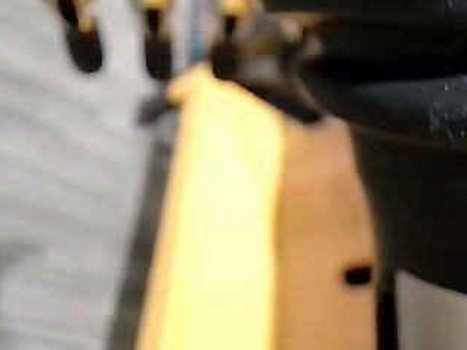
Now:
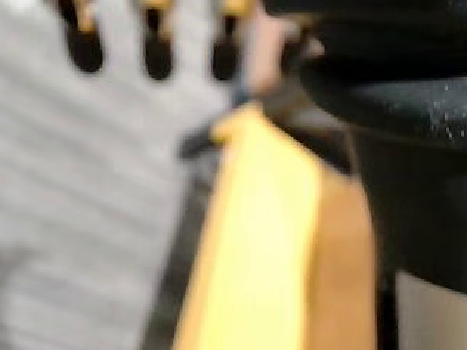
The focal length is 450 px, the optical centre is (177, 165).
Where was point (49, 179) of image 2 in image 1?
[1, 155]
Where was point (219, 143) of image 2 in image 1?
[177, 104]
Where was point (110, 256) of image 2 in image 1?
[74, 228]
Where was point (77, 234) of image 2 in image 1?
[37, 209]
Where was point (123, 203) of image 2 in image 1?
[83, 173]
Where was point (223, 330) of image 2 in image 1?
[190, 288]
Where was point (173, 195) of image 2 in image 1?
[135, 161]
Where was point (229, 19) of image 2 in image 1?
on the gripper
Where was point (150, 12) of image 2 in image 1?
on the gripper
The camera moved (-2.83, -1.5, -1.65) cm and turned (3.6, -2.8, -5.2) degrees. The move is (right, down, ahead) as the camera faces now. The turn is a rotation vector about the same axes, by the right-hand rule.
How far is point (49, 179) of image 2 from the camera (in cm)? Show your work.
Same point in image 1: (1, 155)
Lens distortion: small
With the camera's turn undone = (1, 155) rotated by (-3.6, 2.8, 5.2) degrees = (26, 169)
Disparity in x = 26 - 49 = -23 px
Pixels from centre = 26 - 177 = -151 px
Depth = (focal length * move right - pixels from centre * move ahead) / disparity = (450 * (-2.83) - (-151) * (-1.65)) / (-23) = (-1273.5 - 249.15) / (-23) = -1522.65 / (-23) = 66.2 cm
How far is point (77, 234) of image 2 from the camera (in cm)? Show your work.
Same point in image 1: (37, 209)
Lens distortion: small
With the camera's turn undone = (37, 209) rotated by (-3.6, 2.8, 5.2) degrees = (55, 225)
Disparity in x = 55 - 77 = -22 px
Pixels from centre = 55 - 177 = -122 px
Depth = (focal length * move right - pixels from centre * move ahead) / disparity = (450 * (-2.83) - (-122) * (-1.65)) / (-22) = (-1273.5 - 201.3) / (-22) = -1474.8 / (-22) = 67.0 cm
